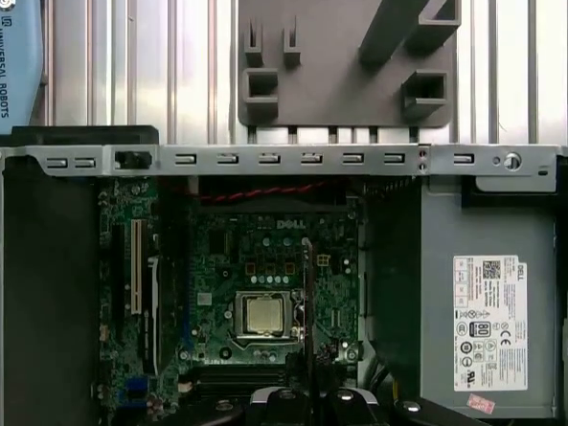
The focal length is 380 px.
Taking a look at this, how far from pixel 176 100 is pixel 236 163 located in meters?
0.205

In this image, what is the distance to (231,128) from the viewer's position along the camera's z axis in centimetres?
36.9

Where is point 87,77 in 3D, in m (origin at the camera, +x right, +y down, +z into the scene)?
(-0.192, -0.133, 0.370)

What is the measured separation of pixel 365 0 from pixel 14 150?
32.5 centimetres

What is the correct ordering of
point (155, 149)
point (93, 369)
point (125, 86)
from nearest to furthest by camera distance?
point (155, 149) → point (93, 369) → point (125, 86)

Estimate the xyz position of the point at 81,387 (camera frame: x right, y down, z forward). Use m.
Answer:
(-0.172, 0.149, 0.318)

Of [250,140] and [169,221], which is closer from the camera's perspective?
[169,221]

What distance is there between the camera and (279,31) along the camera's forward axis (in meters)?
0.365

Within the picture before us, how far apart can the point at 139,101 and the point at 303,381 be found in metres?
0.324

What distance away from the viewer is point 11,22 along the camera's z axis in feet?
1.099

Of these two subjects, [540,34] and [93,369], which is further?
[540,34]

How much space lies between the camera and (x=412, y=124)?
1.206 ft

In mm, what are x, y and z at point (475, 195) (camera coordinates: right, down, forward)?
(104, -9, 206)

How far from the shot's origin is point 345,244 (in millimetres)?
357

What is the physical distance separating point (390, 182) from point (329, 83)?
138 mm

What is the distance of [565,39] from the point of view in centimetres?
37.3

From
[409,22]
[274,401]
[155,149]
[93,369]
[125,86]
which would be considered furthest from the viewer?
[125,86]

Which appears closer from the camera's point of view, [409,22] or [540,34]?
[409,22]

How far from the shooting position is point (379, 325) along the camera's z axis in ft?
1.019

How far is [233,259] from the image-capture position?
0.351 meters

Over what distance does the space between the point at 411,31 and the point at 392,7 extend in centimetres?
8.4

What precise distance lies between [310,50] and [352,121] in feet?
0.258

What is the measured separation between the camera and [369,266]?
353mm
